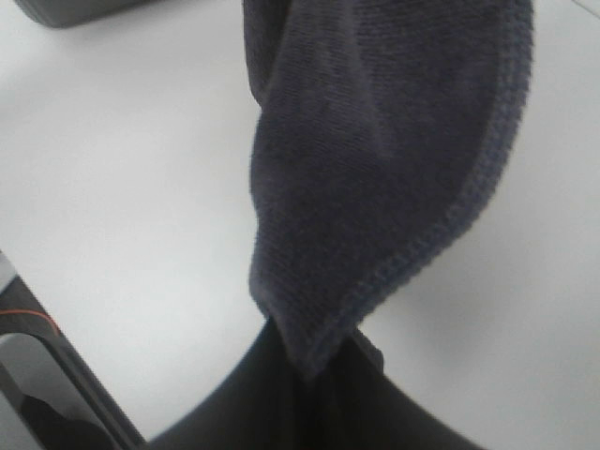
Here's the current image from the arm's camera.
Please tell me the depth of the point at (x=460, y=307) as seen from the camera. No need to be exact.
39 cm.
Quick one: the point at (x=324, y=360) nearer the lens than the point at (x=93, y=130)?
Yes.
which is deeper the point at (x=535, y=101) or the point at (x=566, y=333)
The point at (x=535, y=101).
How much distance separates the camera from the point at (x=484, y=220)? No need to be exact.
41 cm.
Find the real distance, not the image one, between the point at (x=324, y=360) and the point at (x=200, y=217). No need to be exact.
35 cm.
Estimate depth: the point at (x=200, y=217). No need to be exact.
43 cm.
